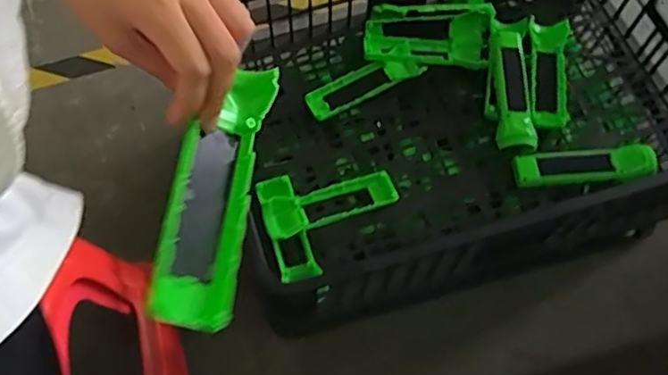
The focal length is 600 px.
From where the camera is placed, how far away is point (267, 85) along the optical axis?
14.54 inches

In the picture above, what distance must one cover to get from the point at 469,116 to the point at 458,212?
134 millimetres

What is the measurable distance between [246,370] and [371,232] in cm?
27.4

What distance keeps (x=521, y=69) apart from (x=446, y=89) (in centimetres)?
10.0

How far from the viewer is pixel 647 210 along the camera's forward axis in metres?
0.726

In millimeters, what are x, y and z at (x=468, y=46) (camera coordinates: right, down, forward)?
(184, -193, 857)

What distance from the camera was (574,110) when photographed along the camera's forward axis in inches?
32.87

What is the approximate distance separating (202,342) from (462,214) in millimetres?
387

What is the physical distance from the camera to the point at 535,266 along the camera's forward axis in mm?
842

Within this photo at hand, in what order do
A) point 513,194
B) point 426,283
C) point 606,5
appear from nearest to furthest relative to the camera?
point 426,283
point 513,194
point 606,5

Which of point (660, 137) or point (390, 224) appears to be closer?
point (390, 224)

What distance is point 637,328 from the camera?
878 mm

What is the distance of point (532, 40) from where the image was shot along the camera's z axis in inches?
33.48

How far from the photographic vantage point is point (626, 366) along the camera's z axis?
84.9cm

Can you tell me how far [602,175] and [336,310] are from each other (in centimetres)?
37.6

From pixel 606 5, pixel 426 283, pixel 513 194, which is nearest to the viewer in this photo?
pixel 426 283

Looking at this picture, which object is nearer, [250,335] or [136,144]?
[250,335]

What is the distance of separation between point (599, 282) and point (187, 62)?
0.789 meters

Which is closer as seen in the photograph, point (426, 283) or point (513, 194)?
point (426, 283)

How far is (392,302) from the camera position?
74.3cm

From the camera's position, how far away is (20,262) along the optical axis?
0.870 ft

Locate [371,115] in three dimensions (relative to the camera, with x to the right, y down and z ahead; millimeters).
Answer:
(51, -98, 836)

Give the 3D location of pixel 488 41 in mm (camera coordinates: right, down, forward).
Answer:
(211, -200, 856)
